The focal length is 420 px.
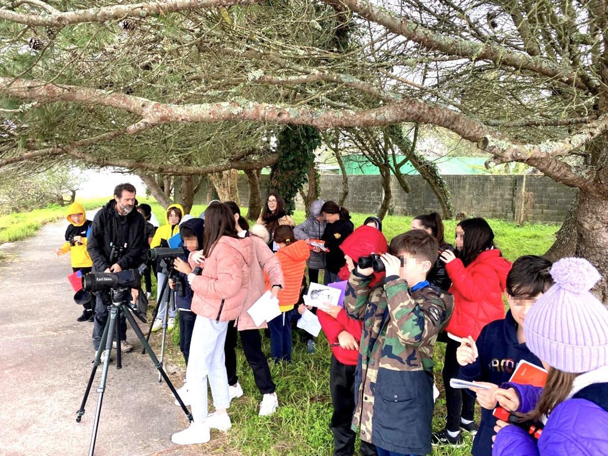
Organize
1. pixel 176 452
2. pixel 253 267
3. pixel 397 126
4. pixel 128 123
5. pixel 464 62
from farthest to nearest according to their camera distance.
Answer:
1. pixel 397 126
2. pixel 128 123
3. pixel 464 62
4. pixel 253 267
5. pixel 176 452

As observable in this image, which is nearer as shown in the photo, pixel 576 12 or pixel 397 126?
pixel 576 12

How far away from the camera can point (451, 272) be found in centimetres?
280

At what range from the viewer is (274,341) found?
4145mm

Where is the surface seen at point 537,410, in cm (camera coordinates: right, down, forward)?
(67, 52, 120)

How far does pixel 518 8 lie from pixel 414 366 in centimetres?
336

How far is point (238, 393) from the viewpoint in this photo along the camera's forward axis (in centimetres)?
363

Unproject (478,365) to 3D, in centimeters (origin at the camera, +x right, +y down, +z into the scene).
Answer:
(82, 65, 199)

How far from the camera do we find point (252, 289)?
11.2 feet

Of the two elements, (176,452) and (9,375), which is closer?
(176,452)

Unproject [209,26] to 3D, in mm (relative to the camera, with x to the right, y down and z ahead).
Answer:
(-758, -1620, 3367)

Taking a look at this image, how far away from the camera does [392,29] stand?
121 inches

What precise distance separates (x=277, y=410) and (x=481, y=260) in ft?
6.38

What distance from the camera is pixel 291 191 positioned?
8.97 m

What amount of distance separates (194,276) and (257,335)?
75cm

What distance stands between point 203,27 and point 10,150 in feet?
10.1

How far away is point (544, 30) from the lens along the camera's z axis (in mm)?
3744

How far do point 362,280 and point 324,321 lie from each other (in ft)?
1.85

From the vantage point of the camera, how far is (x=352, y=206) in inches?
787

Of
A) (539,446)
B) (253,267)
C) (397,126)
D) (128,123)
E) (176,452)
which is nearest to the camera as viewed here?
(539,446)

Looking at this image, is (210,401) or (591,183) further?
(591,183)

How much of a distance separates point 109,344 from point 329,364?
6.65ft

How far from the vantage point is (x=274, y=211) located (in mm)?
5605
